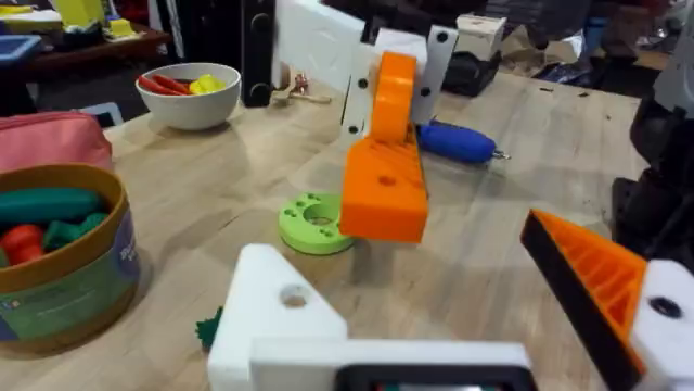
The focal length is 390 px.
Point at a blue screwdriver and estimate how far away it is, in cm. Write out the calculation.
Pixel: (457, 141)
Endpoints: (458, 161), (466, 127)
Apparent size = sqrt((466 - 458)^2 + (161 - 127)^2) = 35 px
True size ≈ 4.8 cm
Distance from the camera = focal length * true size / apparent size = 390 * 4.8 / 35 = 53.5 cm
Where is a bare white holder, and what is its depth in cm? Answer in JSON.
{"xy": [284, 310], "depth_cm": 14.1}
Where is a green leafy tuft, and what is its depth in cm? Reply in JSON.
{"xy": [205, 325], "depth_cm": 30.0}
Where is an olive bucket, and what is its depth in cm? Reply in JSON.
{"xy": [64, 293], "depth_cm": 27.7}
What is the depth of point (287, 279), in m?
0.16
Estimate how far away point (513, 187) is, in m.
0.52
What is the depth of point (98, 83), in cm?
300.3
